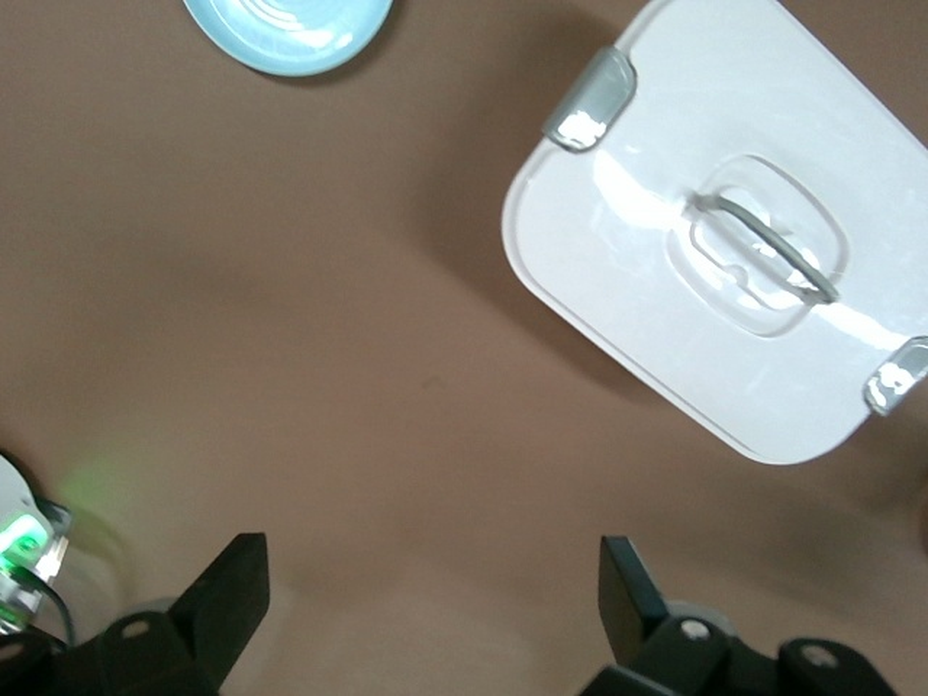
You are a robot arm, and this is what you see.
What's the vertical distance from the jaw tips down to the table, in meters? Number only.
0.402
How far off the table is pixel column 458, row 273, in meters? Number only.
0.000
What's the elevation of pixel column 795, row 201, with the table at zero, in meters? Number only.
0.154
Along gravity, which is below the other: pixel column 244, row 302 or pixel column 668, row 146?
pixel column 244, row 302
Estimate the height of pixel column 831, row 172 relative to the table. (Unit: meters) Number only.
0.155
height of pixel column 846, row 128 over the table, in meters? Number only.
0.155
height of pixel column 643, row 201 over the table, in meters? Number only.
0.156
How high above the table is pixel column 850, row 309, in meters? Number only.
0.156
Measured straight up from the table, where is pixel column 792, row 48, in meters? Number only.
0.155
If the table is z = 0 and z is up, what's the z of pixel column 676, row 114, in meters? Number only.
0.156
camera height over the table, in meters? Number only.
0.544
